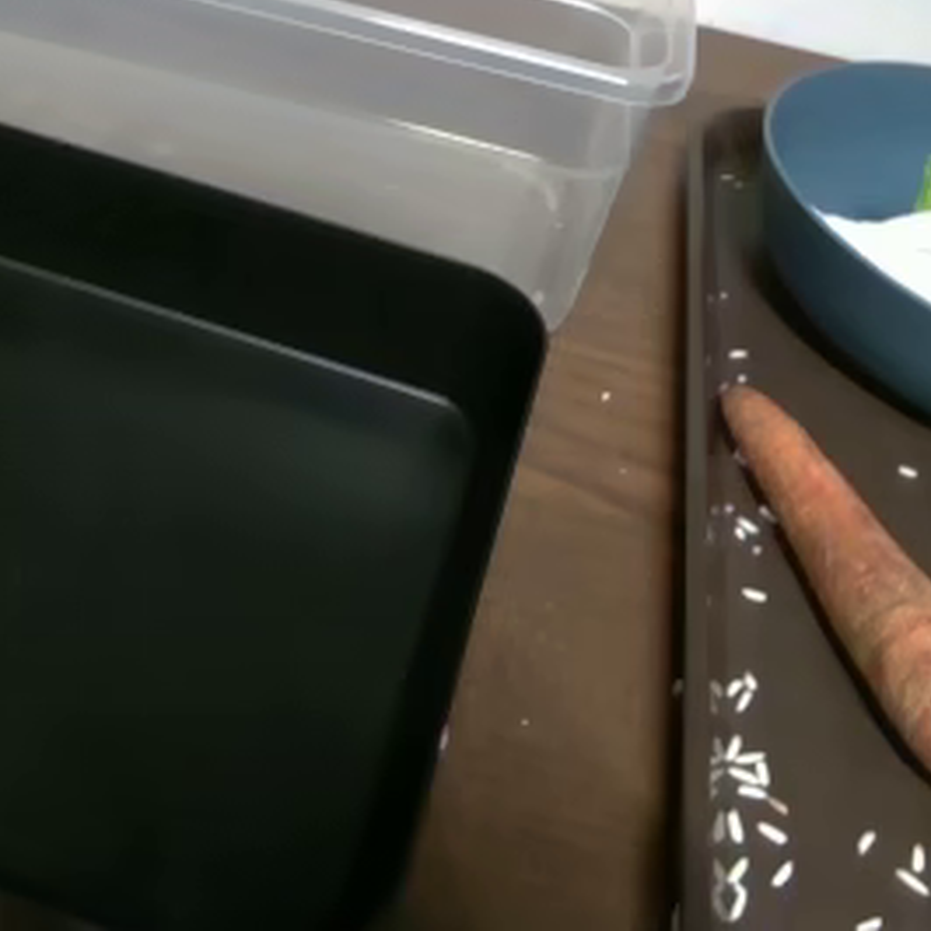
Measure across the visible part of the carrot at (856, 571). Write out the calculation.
Real size ≈ 2.3 cm
Edges: (817, 596), (898, 547)
Apparent size = sqrt((898 - 817)^2 + (596 - 547)^2) = 95 px
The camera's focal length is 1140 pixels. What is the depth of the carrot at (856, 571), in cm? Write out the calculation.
Depth = focal length * real size / apparent size = 1140 * 2.3 / 95 = 27.6 cm
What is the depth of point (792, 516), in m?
0.29
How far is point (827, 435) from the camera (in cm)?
34.1
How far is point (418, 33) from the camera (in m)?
0.29
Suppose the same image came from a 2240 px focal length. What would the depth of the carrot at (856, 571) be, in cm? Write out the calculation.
Depth = focal length * real size / apparent size = 2240 * 2.3 / 95 = 54.2 cm
